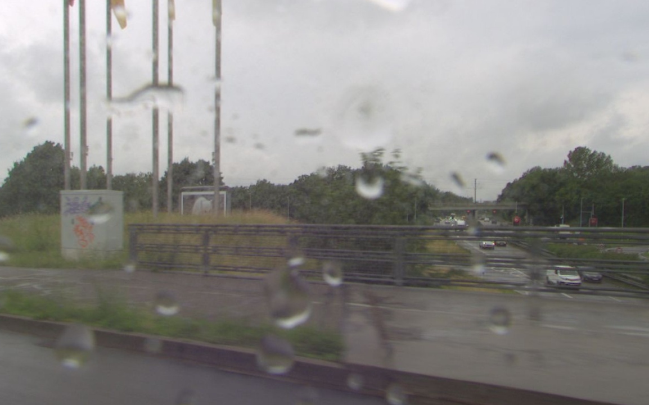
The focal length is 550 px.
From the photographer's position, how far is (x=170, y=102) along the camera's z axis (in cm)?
3252

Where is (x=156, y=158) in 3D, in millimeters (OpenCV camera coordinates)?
(-7797, -1962, 24912)

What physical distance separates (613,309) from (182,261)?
826cm

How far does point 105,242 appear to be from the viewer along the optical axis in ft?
50.1

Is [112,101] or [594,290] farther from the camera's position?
[112,101]

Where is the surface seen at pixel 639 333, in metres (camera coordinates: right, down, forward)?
(3.52, 1.43, 6.52)

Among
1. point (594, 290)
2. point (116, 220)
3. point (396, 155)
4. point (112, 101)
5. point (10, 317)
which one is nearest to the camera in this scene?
point (10, 317)

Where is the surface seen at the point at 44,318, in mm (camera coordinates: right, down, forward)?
(-3922, 1562, 7385)

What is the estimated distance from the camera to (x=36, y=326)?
7355mm

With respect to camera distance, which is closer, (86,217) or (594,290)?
(594,290)

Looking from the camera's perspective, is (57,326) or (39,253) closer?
(57,326)

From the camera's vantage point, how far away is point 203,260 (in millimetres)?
11782

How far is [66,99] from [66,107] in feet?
1.26

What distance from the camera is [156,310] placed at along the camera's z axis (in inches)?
279

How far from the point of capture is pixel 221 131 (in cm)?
2768

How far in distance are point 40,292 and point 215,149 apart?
19844mm

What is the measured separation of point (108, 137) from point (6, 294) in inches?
967

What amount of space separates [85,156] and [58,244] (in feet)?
27.8

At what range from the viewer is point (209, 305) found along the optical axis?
818 centimetres

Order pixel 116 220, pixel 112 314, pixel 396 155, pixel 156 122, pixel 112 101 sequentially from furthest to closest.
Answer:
pixel 112 101
pixel 156 122
pixel 116 220
pixel 396 155
pixel 112 314

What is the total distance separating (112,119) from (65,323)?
2637 centimetres

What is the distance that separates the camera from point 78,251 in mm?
15912

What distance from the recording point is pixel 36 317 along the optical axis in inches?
294
